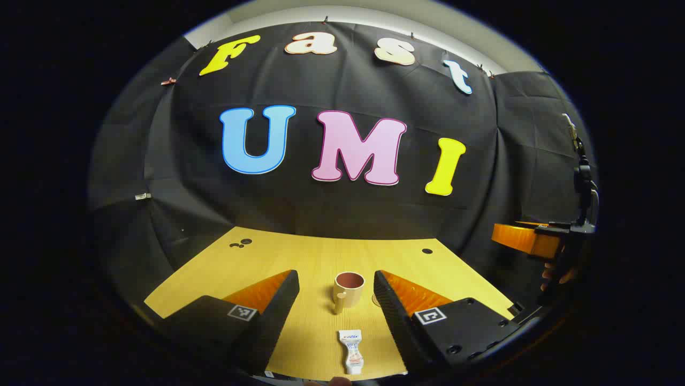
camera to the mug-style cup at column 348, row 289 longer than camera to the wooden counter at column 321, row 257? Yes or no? No.
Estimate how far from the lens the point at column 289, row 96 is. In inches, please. 20.7 in.
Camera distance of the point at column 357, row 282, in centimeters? 40.8 cm.
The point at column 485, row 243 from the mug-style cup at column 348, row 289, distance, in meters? 0.859 m.
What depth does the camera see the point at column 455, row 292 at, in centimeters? 39.9 cm.
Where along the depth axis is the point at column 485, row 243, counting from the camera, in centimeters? 68.2 cm.
